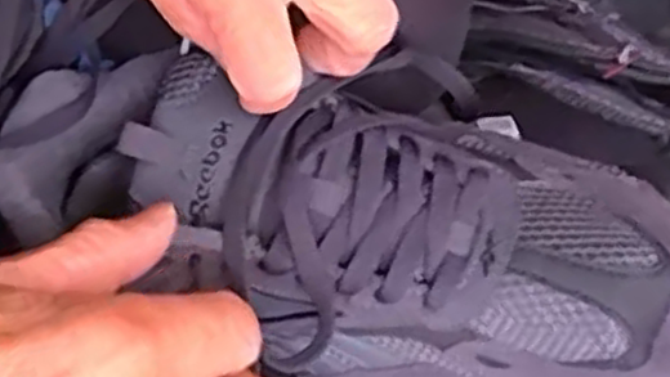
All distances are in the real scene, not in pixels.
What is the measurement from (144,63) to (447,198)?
13.2cm

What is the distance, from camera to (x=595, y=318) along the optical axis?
29.5 centimetres

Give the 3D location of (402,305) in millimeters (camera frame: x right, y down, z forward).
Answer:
(22, 38, 304)

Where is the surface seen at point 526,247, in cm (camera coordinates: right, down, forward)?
(6.1, 1.9, 30.0)

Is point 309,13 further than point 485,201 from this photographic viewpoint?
No

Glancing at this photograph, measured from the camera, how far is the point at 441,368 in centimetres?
32.8

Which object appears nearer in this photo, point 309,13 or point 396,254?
point 309,13

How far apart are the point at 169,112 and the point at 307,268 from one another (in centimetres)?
6.9

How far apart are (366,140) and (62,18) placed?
127 mm

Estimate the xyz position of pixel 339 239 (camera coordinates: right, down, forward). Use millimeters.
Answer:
(1, 16, 299)

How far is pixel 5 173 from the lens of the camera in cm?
33.0

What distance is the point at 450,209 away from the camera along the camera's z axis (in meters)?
0.306

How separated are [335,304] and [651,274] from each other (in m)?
0.100

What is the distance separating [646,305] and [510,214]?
5.0cm

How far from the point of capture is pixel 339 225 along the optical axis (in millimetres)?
299

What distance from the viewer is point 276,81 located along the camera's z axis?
271 mm

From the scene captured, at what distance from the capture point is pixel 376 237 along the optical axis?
0.301 m

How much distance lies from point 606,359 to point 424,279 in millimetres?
62

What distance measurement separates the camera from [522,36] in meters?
0.519

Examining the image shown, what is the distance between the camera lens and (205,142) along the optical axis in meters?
0.305
